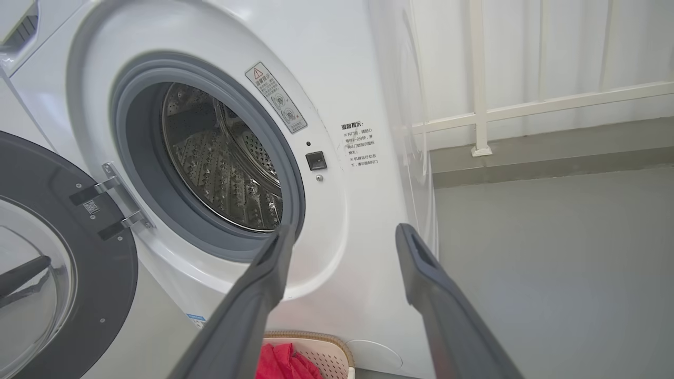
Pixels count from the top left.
Prompt: Farther one, the spot at 108,86 or the white railing near 477,78?
A) the white railing near 477,78
B) the spot at 108,86
Response: A

Prompt: Farther one, the spot at 488,258 or the spot at 356,355?
A) the spot at 488,258
B) the spot at 356,355
Response: A

Prompt: Farther one, the spot at 601,21 or the spot at 390,226?
A) the spot at 601,21
B) the spot at 390,226
Response: A

Prompt: Farther one, the spot at 245,235 or the spot at 488,261?
A) the spot at 245,235
B) the spot at 488,261
Response: B

